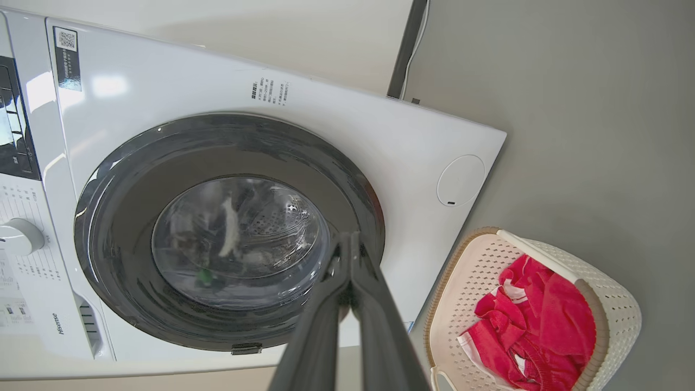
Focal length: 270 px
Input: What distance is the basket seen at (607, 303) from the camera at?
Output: 25.7 cm
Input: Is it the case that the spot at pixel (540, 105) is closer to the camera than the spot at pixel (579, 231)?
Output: no
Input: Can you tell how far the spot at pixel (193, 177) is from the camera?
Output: 39.4 cm
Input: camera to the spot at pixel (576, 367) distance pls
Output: 34.6 cm
